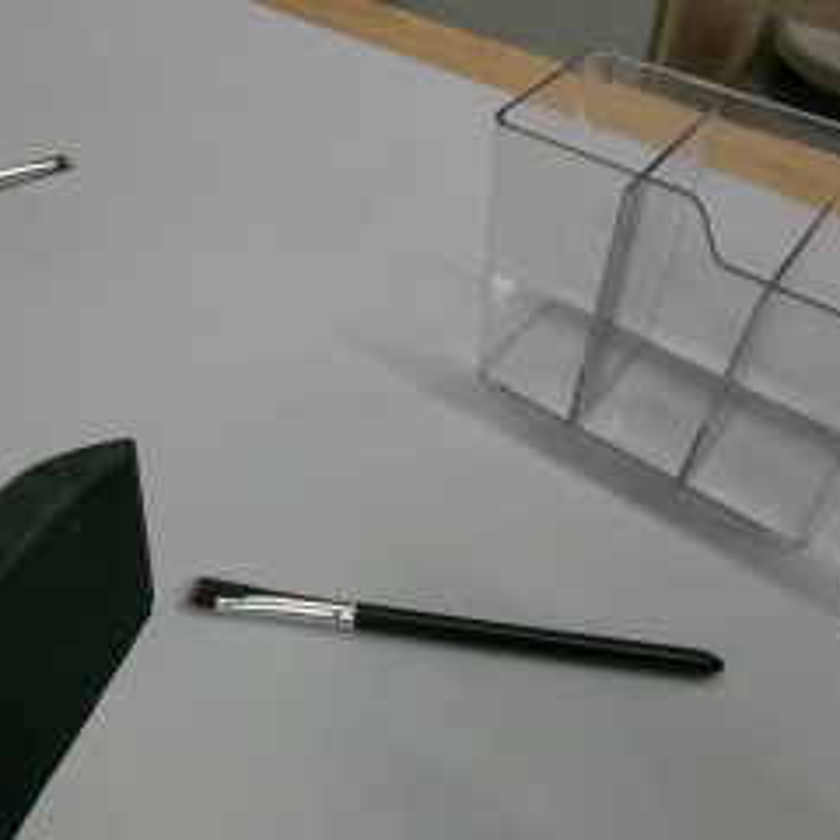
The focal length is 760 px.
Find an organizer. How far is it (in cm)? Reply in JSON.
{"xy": [673, 197], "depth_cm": 18.6}
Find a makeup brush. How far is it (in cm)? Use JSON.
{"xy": [222, 596], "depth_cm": 22.0}
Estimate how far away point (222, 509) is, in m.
0.243
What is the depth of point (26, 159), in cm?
38.1
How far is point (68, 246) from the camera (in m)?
0.333
